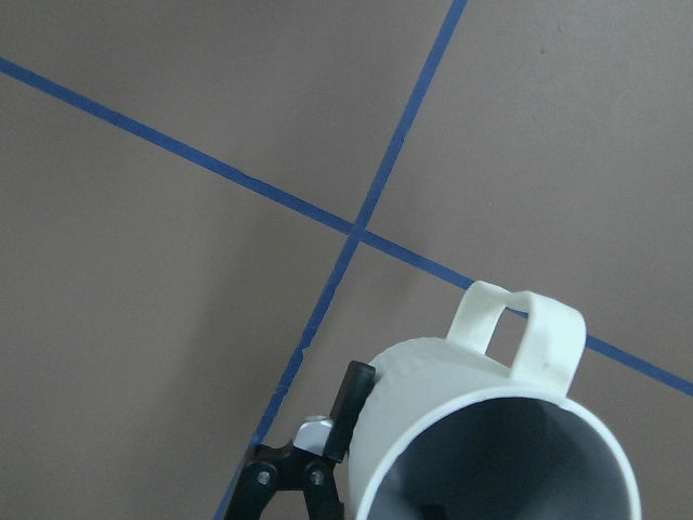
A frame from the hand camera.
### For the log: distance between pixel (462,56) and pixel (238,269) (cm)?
23.8

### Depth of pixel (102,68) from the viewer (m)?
0.380

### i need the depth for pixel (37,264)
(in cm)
39.0

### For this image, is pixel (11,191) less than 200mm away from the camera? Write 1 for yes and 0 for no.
0

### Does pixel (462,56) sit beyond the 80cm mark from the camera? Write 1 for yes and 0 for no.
0

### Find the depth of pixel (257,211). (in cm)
39.1

